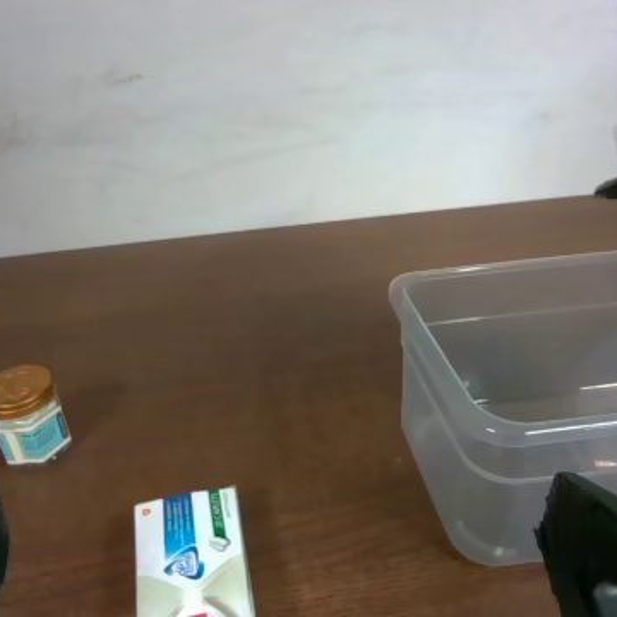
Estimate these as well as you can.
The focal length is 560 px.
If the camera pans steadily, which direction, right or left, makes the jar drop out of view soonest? Right
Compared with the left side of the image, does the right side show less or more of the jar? Less
